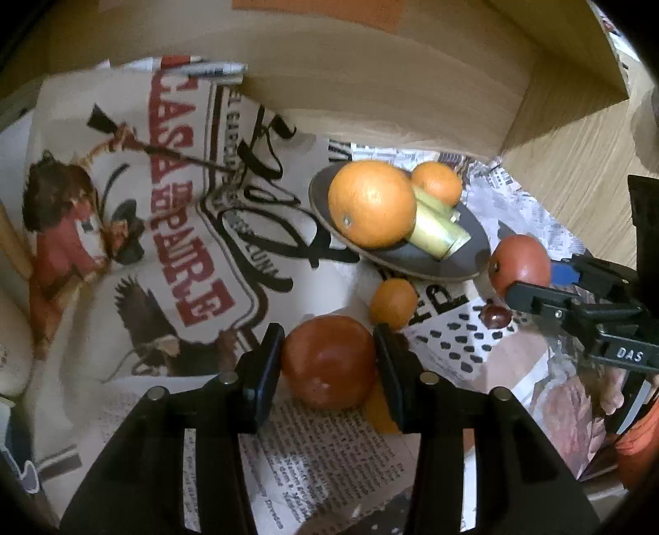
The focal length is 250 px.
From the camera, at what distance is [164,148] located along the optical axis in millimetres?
153

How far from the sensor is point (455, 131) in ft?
1.184

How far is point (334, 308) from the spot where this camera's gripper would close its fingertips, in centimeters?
4.0

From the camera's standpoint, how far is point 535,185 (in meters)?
0.346

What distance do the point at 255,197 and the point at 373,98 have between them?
0.711ft

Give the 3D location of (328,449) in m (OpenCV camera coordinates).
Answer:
(0.000, 0.093, 0.103)

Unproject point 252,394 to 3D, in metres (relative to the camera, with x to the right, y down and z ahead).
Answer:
(-0.025, 0.042, 0.072)

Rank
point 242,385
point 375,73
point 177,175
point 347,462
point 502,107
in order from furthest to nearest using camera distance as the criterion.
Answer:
point 502,107
point 375,73
point 177,175
point 347,462
point 242,385

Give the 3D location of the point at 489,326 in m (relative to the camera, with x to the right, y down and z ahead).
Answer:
(0.132, 0.050, 0.174)

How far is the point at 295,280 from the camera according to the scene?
17.9cm

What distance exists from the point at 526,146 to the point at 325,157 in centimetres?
40.3

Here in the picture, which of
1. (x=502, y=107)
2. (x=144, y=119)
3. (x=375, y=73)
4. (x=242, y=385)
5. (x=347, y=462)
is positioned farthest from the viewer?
(x=502, y=107)

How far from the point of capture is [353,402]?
10.1 cm

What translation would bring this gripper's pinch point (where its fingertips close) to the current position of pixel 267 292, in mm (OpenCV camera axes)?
(-42, -16, 37)

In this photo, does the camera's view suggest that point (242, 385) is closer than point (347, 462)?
Yes

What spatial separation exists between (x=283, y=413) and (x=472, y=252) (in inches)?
8.61

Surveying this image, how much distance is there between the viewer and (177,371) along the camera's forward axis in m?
0.112

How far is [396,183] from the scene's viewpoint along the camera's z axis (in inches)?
6.19

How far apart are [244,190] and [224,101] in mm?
104

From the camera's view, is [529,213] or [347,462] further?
[529,213]

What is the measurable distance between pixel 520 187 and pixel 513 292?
40.8 cm

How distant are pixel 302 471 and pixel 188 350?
9.1 cm

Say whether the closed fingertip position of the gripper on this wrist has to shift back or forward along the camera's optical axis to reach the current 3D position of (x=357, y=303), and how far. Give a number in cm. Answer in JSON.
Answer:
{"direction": "forward", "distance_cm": 4.5}

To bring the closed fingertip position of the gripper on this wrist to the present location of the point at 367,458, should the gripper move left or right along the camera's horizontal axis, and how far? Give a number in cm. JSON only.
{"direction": "right", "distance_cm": 2.0}

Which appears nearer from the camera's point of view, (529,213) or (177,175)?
(177,175)

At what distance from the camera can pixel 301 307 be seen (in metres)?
0.166

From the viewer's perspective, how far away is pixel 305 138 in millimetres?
280
